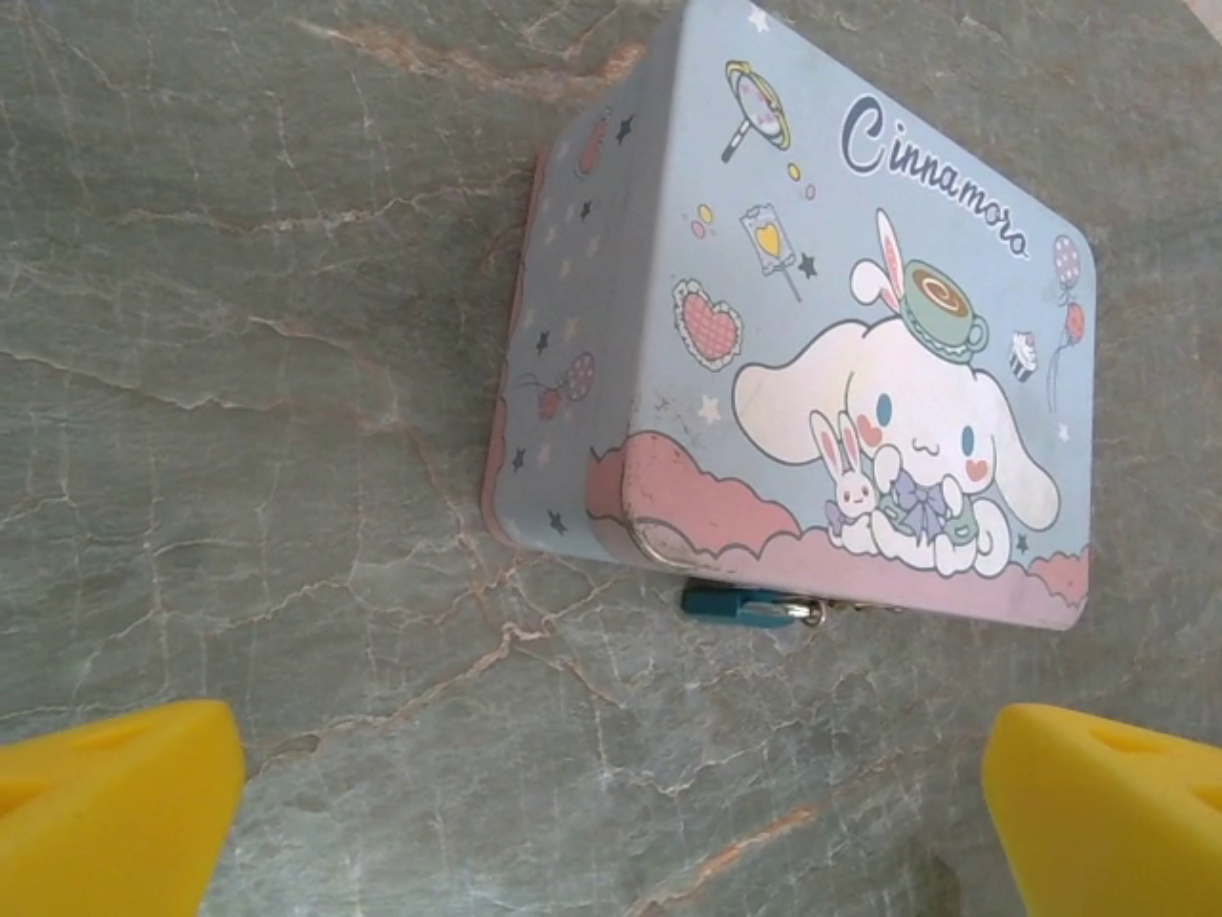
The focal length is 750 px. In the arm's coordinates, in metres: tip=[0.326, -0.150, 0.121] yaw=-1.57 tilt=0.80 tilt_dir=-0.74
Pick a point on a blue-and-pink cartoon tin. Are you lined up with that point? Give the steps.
Blue-and-pink cartoon tin: pixel (821, 325)
Going straight down, the gripper lands at: (360, 643)
Gap right in the picture ~ 0.082 m
Gap up in the picture ~ 0.073 m
Picture right, in the arm's axes = (cos(yaw), sin(yaw)) = (cos(-1.57), sin(-1.57)) = (0.001, -1.000)
Picture up, in the arm's axes = (-sin(yaw), cos(yaw)) = (1.000, 0.001)
Move = gap right * picture right + gap up * picture up = 0.082 * (0.001, -1.000) + 0.073 * (1.000, 0.001) = (0.073, -0.082) m
Goal = tip + move = (0.326, -0.150) + (0.073, -0.082) = (0.399, -0.232) m
Distance to move = sqrt(0.073**2 + (-0.082)**2) = 0.110 m
Lined up (within 0.02 m)? 0.110 >= 0.02, so no
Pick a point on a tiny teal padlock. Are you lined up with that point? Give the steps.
Tiny teal padlock: pixel (734, 604)
Going straight down, the gripper lands at: (360, 643)
Gap right in the picture ~ 0.101 m
Gap up in the picture ~ 0.006 m
Picture right, in the arm's axes = (cos(yaw), sin(yaw)) = (cos(-1.57), sin(-1.57)) = (0.001, -1.000)
Picture up, in the arm's axes = (-sin(yaw), cos(yaw)) = (1.000, 0.001)
Move = gap right * picture right + gap up * picture up = 0.101 * (0.001, -1.000) + 0.006 * (1.000, 0.001) = (0.006, -0.101) m
Goal = tip + move = (0.326, -0.150) + (0.006, -0.101) = (0.332, -0.251) m
Distance to move = sqrt(0.006**2 + (-0.101)**2) = 0.101 m
Lined up (within 0.02 m)? 0.101 >= 0.02, so no
